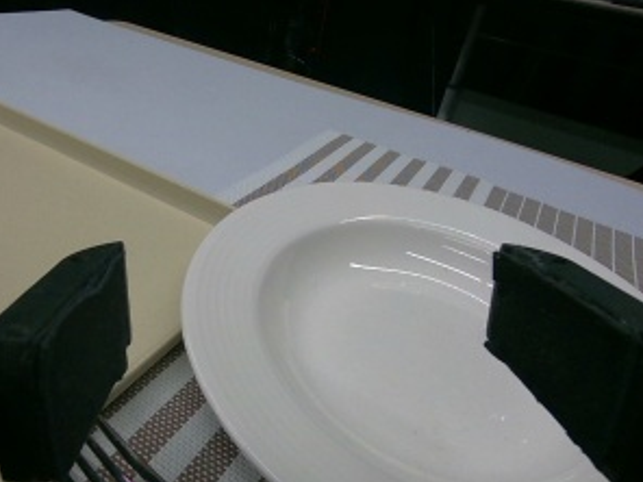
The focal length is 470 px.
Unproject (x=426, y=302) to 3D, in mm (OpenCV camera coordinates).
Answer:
(51, 31, 242)

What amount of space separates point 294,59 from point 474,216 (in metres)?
1.936

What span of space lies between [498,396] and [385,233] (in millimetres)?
98

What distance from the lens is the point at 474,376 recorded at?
0.685ft

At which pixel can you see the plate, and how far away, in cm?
(396,337), 21.8 cm

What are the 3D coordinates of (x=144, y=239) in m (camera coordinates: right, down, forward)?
(-0.096, -0.001, 0.246)

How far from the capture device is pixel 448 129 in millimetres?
497

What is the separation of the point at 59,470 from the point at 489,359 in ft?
0.631

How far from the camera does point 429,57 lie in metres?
1.814

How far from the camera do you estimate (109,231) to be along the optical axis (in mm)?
248

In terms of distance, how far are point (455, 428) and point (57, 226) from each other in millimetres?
216

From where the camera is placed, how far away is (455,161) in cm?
42.9

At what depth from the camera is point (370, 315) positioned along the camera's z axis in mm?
226

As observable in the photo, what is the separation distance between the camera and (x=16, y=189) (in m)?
0.261

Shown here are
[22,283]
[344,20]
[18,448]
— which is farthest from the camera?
[344,20]

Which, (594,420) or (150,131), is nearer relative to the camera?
(594,420)

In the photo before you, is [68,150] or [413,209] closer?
[413,209]

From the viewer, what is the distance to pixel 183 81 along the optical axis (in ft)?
1.579
